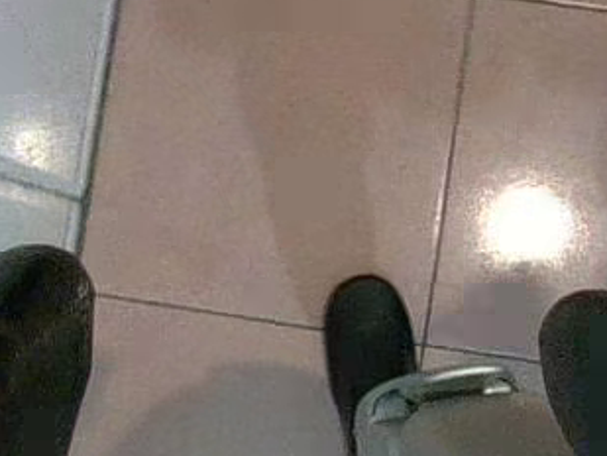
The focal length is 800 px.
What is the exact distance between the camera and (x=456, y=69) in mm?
638

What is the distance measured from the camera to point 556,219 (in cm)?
63.2

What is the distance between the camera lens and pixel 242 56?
25.36 inches

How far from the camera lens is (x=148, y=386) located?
0.64 m

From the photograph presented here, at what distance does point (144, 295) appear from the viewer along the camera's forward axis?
64.4 centimetres

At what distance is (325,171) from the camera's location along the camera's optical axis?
63.9 cm

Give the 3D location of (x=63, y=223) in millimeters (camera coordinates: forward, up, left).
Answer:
(588, 3, 175)

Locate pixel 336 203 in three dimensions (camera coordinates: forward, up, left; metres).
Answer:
(0.637, 0.019, -0.026)

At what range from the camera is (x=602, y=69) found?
2.083ft

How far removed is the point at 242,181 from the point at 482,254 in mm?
196

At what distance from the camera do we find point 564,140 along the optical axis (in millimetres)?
633

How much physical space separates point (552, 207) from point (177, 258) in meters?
0.30

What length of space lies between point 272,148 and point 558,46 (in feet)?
0.78

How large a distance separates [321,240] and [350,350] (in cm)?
8.9

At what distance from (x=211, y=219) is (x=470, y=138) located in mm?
213

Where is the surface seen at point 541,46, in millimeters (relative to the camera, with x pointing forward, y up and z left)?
(637, 141, -185)

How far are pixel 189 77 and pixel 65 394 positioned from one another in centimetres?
57.6

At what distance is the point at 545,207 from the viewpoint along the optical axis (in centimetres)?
63.3
